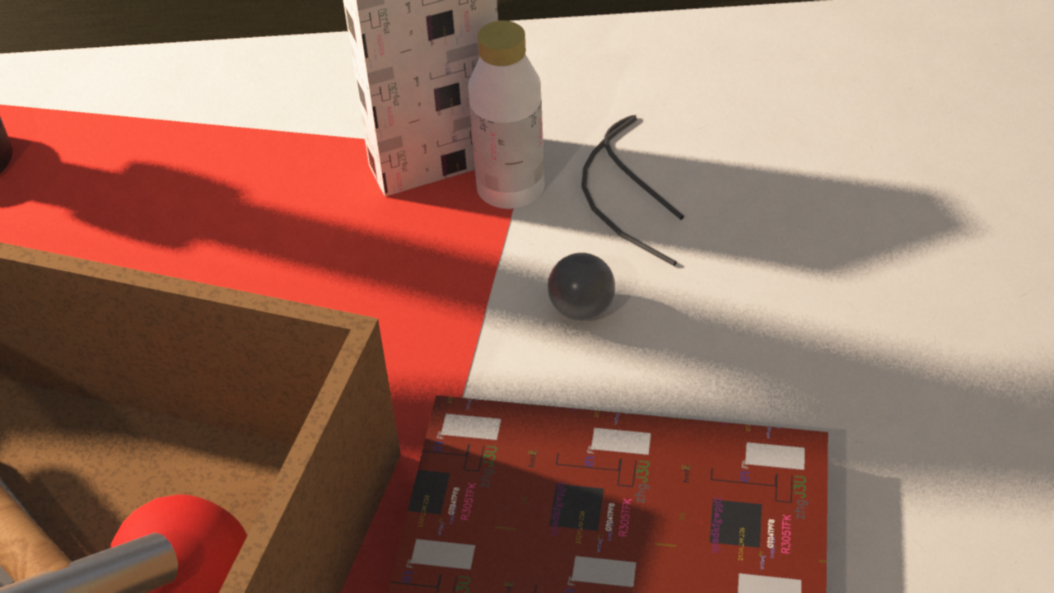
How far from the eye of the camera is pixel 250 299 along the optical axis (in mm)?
783

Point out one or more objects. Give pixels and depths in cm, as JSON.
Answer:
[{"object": "ball", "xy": [581, 286], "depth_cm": 89.5}]

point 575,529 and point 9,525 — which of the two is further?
point 575,529

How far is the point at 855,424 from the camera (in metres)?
0.86

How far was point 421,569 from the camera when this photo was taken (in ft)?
2.54

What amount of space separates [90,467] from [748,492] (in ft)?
1.25

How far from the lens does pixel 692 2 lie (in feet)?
7.64

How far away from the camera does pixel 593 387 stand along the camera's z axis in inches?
34.98

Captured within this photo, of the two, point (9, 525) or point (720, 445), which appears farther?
point (720, 445)

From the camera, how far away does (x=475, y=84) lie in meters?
0.94

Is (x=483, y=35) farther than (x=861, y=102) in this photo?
No

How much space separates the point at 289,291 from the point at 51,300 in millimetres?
169

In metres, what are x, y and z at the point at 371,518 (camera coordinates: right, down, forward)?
(-0.088, 0.125, 0.826)

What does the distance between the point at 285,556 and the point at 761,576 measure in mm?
248

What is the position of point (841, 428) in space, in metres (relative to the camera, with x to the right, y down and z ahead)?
(0.185, 0.078, 0.860)

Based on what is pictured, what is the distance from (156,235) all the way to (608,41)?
372 mm

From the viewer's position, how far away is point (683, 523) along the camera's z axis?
789 millimetres

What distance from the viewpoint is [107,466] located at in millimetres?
857
